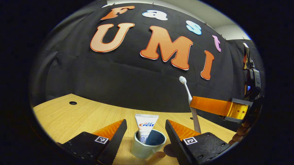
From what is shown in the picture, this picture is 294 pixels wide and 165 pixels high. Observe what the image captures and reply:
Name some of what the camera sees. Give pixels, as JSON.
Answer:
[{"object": "cup", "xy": [148, 144]}, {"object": "toothpaste", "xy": [145, 124]}]

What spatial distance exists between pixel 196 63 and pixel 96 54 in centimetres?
79.3

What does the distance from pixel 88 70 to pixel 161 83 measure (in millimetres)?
545

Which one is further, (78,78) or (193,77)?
(193,77)

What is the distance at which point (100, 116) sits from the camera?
31.2cm

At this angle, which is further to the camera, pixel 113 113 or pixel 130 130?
pixel 113 113

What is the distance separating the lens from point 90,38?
0.398m

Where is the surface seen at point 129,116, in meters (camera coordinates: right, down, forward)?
(-0.105, 0.229, 0.432)

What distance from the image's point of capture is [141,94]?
548 mm

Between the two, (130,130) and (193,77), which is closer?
(130,130)

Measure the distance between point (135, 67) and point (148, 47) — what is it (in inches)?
7.30

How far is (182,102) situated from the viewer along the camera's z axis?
0.632 m

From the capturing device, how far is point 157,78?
549mm

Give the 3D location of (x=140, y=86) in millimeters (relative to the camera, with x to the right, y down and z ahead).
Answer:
(-44, 34, 537)

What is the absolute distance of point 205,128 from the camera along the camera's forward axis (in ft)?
1.115

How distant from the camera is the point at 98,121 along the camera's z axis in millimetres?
272

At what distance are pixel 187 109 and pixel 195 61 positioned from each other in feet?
1.733

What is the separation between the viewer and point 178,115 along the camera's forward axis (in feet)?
1.870
